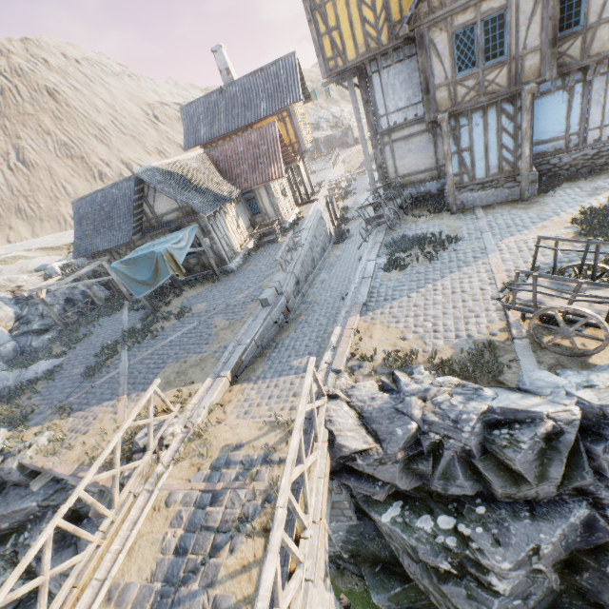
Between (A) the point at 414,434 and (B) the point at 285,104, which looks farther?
(B) the point at 285,104

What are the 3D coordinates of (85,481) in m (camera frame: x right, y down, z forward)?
(-4.17, 3.37, 5.79)

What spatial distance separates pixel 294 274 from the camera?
46.9 ft

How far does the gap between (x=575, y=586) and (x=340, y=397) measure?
598 centimetres

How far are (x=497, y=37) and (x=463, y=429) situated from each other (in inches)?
503

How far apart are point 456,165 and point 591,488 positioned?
12.1 metres

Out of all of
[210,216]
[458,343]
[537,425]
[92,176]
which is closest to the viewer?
[537,425]

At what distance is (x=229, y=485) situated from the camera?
6.06 m

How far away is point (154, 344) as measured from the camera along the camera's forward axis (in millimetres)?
12922

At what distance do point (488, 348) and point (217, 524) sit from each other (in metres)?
6.54

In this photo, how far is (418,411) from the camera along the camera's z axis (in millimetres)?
5961

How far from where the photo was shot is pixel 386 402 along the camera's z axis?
20.7 ft

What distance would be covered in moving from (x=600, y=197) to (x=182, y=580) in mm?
15927

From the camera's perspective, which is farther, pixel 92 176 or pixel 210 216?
pixel 92 176

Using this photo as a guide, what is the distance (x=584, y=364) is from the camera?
19.0ft

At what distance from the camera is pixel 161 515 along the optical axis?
19.8 feet

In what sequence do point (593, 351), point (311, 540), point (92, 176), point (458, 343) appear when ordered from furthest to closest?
1. point (92, 176)
2. point (458, 343)
3. point (593, 351)
4. point (311, 540)

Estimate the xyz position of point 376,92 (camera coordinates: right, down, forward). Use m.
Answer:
(3.37, -9.93, 14.28)

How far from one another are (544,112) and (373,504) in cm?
1555

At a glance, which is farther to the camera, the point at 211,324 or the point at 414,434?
the point at 211,324

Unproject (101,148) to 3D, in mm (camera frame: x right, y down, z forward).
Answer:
(-44493, -34073, 66688)

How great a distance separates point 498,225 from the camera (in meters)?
11.5

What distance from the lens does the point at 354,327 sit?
29.3ft
